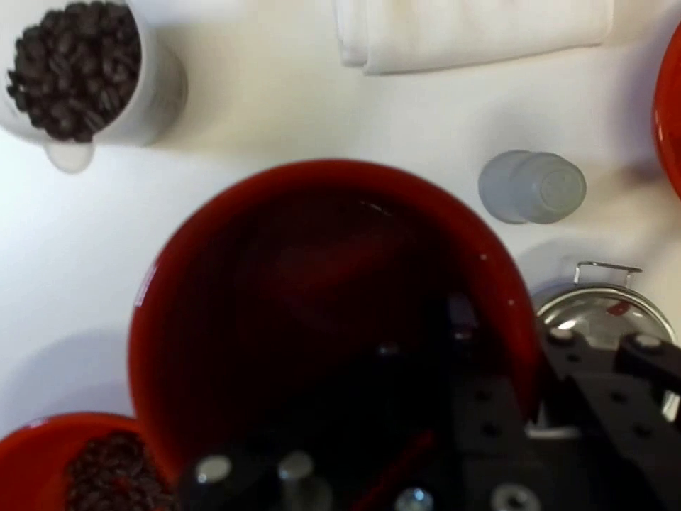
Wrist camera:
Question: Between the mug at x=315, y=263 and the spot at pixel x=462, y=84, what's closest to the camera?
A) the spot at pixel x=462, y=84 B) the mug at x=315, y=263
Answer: B)

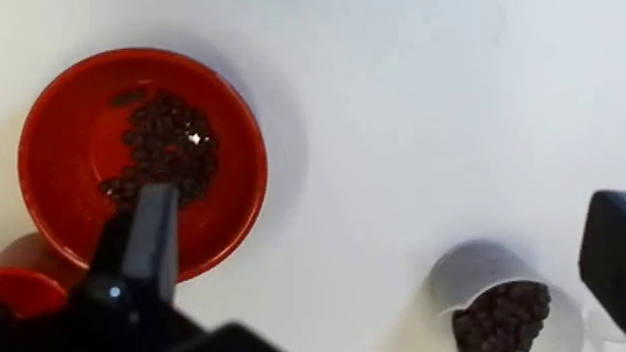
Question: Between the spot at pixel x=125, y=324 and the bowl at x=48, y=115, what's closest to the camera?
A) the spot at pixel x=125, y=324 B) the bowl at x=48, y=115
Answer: A)

